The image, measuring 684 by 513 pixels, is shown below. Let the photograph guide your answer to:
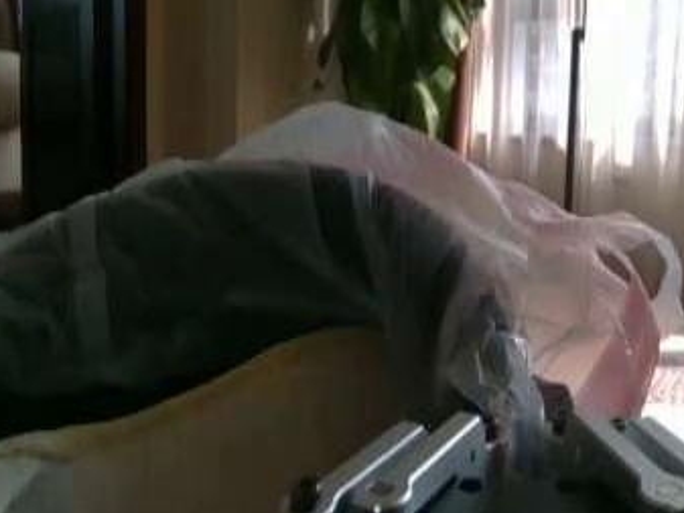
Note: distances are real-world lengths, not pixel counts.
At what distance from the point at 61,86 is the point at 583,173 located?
6.909 feet

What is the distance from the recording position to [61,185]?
2.831 meters

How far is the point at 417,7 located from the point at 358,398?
210.6 centimetres

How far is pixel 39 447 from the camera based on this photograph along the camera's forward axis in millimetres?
220

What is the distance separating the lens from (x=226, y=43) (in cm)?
244.6

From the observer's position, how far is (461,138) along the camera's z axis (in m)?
2.841

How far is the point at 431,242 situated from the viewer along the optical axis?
218 millimetres

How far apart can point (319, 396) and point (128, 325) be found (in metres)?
0.063

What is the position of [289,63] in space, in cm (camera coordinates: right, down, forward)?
(-19.5, -56.4, 260.6)

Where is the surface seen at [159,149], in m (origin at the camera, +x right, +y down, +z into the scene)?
(-0.648, -0.301, 2.553)

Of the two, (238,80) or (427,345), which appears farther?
(238,80)

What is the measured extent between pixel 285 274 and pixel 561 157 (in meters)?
2.632

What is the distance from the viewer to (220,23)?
2450 mm

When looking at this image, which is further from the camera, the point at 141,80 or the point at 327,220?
the point at 141,80

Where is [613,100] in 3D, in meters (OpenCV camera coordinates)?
(1.097, -0.472, 2.496)

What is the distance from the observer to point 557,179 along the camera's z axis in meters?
2.673

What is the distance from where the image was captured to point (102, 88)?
8.613 ft

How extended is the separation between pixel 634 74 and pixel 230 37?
1.547 meters

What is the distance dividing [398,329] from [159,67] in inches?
100.47

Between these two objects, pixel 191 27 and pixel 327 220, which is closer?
pixel 327 220

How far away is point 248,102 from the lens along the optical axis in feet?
8.133
